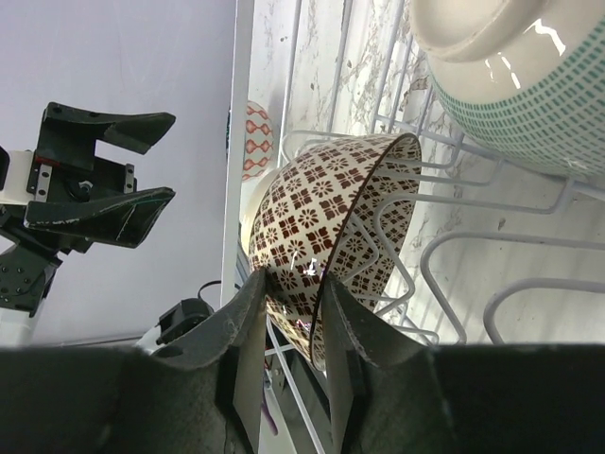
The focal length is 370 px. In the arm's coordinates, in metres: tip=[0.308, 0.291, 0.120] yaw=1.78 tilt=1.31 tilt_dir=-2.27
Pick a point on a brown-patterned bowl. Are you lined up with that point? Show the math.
Brown-patterned bowl: at (331, 183)
Spot straight below the gripper: (493, 266)
Gap right in the image: about 0.014 m (measured in the arm's xy plane; from this camera angle, the point appears left of the landing spot)
Gap up in the image: about 0.037 m
Image right, in the arm's axes = (cos(yaw), sin(yaw)) = (cos(1.78), sin(1.78)) = (-0.208, 0.978)
Image up, in the arm's axes = (-sin(yaw), cos(yaw)) = (-0.978, -0.208)
Move = gap right * image right + gap up * image up = 0.014 * (-0.208, 0.978) + 0.037 * (-0.978, -0.208) = (-0.039, 0.006) m
Goal = tip + move = (0.308, 0.291) + (-0.039, 0.006) = (0.269, 0.297) m
Length of the move = sqrt((-0.039)^2 + 0.006^2) = 0.039 m
Lined up (within 0.02 m)? 0.039 >= 0.02, so no
